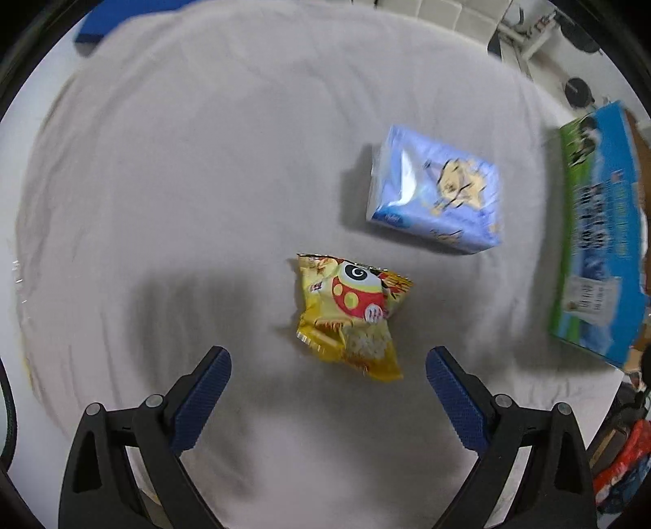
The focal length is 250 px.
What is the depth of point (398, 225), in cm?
14.6
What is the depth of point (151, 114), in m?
0.16
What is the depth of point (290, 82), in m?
0.16
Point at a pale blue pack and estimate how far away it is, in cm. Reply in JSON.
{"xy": [430, 190], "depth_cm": 14.3}
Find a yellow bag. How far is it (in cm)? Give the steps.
Position in the image: (351, 300)
Endpoints: (345, 362), (355, 263)
Size in the image = √((355 - 345)² + (362 - 263)²) = 100 px
True size ≈ 5.9 cm
Distance = focal length × true size / size in the image = 250 × 5.9 / 100 = 14.8 cm
